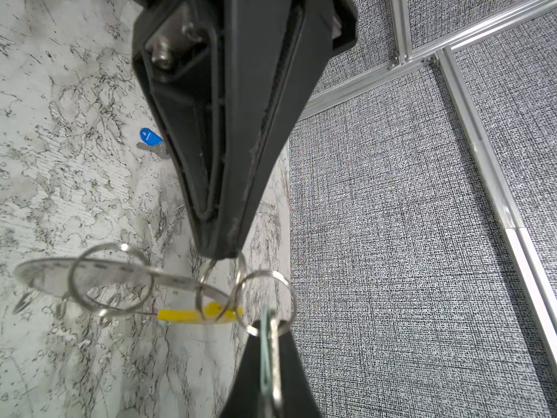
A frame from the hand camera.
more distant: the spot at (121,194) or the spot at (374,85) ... spot at (374,85)
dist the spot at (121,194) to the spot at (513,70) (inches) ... 33.2
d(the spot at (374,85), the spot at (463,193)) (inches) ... 15.8
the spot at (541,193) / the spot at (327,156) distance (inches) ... 18.6
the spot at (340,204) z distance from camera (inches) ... 26.7
